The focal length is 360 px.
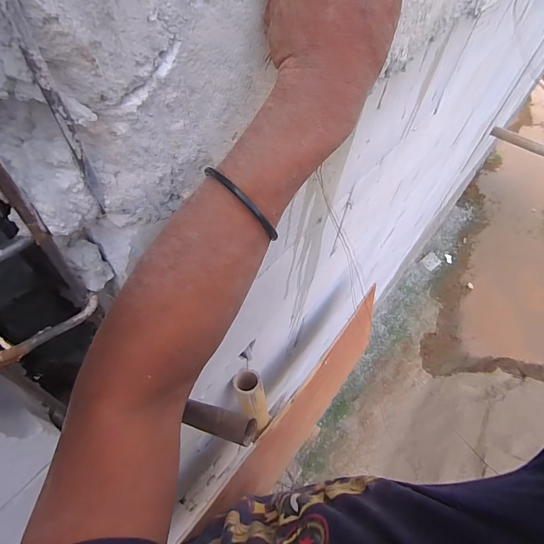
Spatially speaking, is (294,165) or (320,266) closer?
(294,165)

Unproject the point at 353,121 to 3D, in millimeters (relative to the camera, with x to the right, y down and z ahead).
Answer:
(50, -92, 222)

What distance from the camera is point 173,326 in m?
0.210

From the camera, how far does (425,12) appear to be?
0.418m

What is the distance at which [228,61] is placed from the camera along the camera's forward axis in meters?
0.227

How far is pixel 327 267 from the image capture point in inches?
31.11

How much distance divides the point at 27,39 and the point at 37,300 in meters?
0.407

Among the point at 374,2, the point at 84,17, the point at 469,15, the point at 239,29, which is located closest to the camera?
the point at 84,17

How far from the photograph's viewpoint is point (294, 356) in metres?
1.104

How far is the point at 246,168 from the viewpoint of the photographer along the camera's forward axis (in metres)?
0.211

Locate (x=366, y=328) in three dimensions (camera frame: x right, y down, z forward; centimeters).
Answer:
(28.6, 17.1, 110.0)

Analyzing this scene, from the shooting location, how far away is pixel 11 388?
0.918 ft

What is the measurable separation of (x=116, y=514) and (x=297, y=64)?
10.20 inches

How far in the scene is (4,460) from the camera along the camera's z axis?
28.1 cm

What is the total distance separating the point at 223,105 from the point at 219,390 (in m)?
0.522

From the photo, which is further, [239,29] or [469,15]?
[469,15]

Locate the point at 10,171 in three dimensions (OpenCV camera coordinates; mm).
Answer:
(-139, -54, 194)

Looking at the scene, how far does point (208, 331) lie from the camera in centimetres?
22.3

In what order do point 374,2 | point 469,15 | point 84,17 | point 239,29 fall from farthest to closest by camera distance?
point 469,15, point 239,29, point 374,2, point 84,17

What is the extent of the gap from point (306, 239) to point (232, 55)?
0.352m

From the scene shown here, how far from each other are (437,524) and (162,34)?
29.1 centimetres

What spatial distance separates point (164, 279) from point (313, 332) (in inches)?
37.59

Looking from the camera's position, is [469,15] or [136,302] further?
[469,15]
